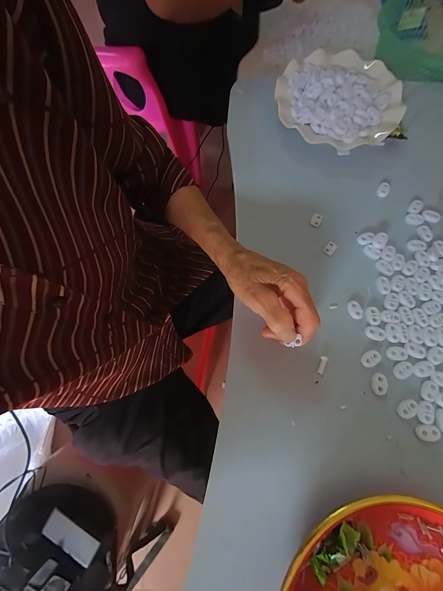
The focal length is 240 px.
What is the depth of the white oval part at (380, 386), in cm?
25.5
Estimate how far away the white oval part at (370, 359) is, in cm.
26.3
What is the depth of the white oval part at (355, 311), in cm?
28.2
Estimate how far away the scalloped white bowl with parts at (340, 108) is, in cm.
34.5
